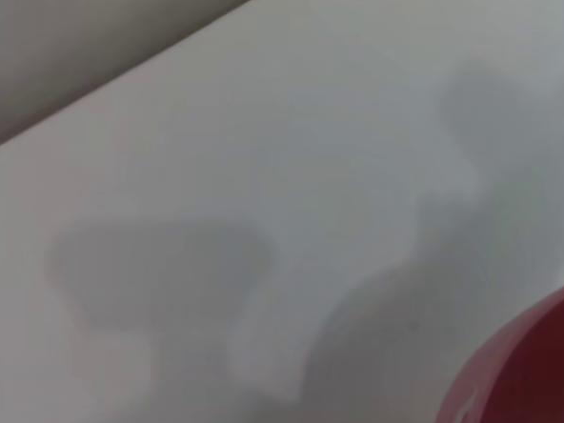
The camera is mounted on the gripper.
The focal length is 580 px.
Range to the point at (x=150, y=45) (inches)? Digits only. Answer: 14.5
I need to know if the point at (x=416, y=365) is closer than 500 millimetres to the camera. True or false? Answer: True.
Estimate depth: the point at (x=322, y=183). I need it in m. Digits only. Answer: 0.320
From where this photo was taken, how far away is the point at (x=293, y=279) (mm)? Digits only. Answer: 295
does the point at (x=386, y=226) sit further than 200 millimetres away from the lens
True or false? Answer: True.
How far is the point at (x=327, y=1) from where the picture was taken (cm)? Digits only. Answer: 37.5
